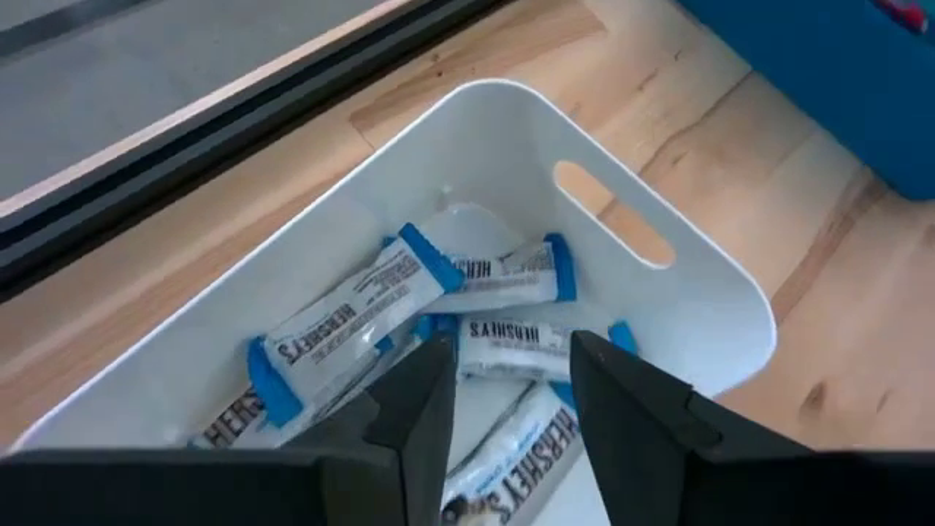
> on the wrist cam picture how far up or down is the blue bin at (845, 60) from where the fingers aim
up by 3.0in
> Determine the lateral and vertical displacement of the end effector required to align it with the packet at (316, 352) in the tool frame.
left by 2.7in, down by 1.3in
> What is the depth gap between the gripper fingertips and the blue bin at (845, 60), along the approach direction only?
7.6in
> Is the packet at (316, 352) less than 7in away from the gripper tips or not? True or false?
true
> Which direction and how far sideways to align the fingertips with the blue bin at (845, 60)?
right by 7.9in
